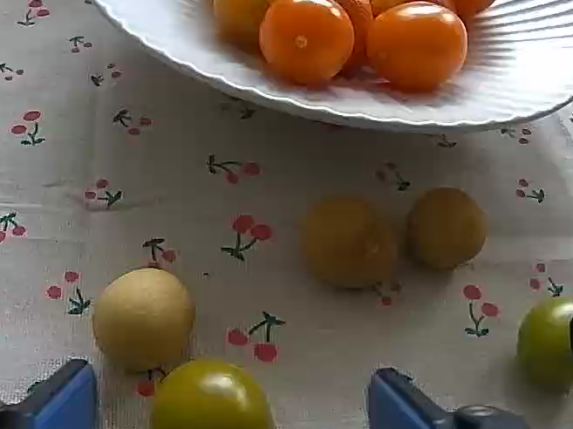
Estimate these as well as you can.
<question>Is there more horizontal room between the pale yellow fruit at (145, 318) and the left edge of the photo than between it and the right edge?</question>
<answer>No.</answer>
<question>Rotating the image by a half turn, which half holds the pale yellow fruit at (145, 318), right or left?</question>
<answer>Right.</answer>
